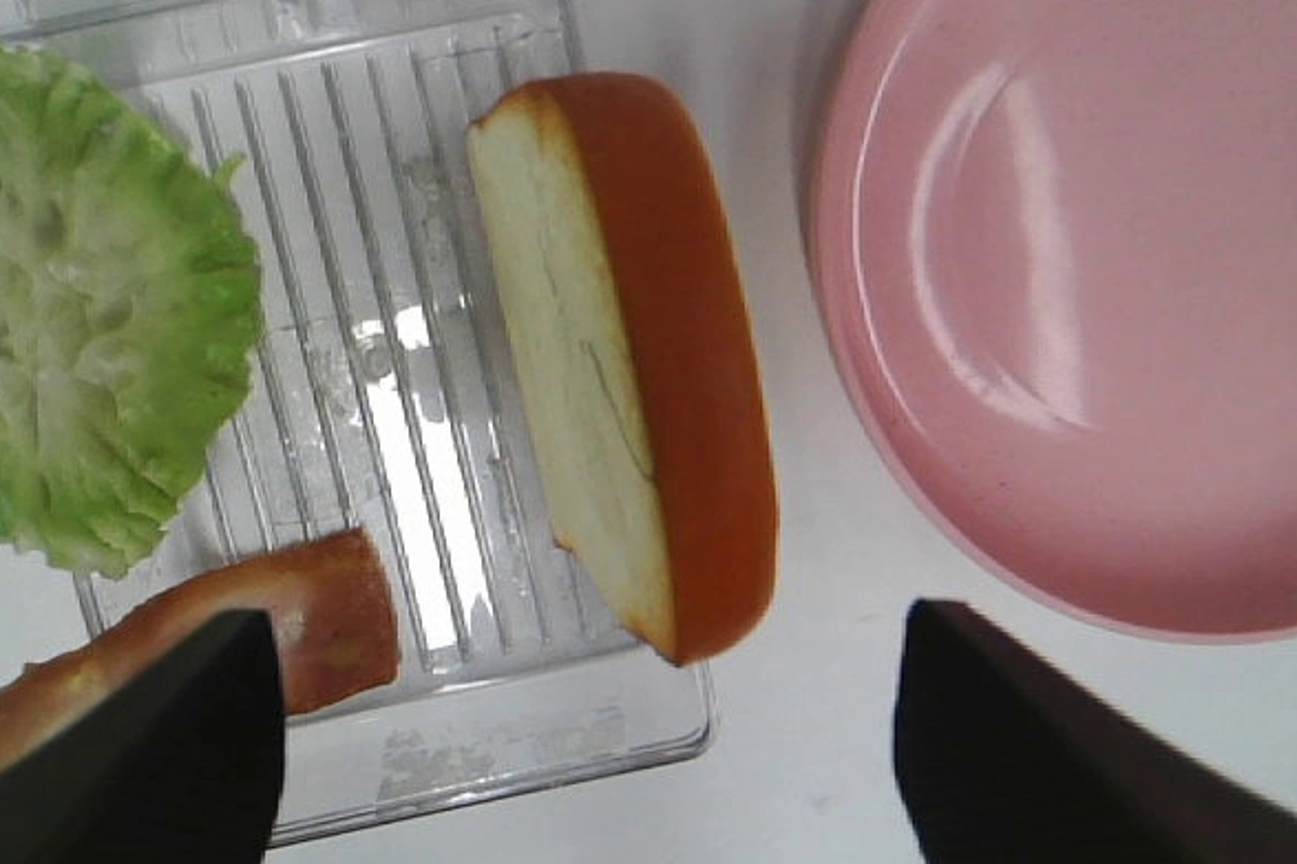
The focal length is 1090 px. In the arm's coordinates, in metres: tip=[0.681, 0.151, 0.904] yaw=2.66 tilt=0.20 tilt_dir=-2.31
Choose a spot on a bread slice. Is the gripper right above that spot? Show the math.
Bread slice: at (675, 434)
Spot straight below the gripper: (543, 434)
Offset right in the image ≈ 0.013 m
Offset up in the image ≈ 0.022 m
Image right, in the arm's axes = (cos(yaw), sin(yaw)) = (cos(2.66), sin(2.66)) = (-0.886, 0.463)
Image up, in the arm's axes = (-sin(yaw), cos(yaw)) = (-0.463, -0.886)
Move = offset right · image right + offset up · image up = 0.013 · (-0.886, 0.463) + 0.022 · (-0.463, -0.886) = (-0.022, -0.013) m
Target = tip + move = (0.681, 0.151) + (-0.022, -0.013) = (0.659, 0.138) m
Length of the move = √((-0.022)² + (-0.013)²) = 0.026 m
Lined up (within 0.02 m)? 0.026 ≥ 0.02, so no
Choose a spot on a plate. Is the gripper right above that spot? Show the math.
Plate: at (1055, 199)
Spot straight below the gripper: (543, 434)
Offset right in the image ≈ 0.132 m
Offset up in the image ≈ 0.058 m
Image right, in the arm's axes = (cos(yaw), sin(yaw)) = (cos(2.66), sin(2.66)) = (-0.886, 0.463)
Image up, in the arm's axes = (-sin(yaw), cos(yaw)) = (-0.463, -0.886)
Move = offset right · image right + offset up · image up = 0.132 · (-0.886, 0.463) + 0.058 · (-0.463, -0.886) = (-0.144, 0.010) m
Target = tip + move = (0.681, 0.151) + (-0.144, 0.010) = (0.537, 0.161) m
Length of the move = √((-0.144)² + 0.010²) = 0.144 m
Lined up (within 0.02 m)? 0.144 ≥ 0.02, so no
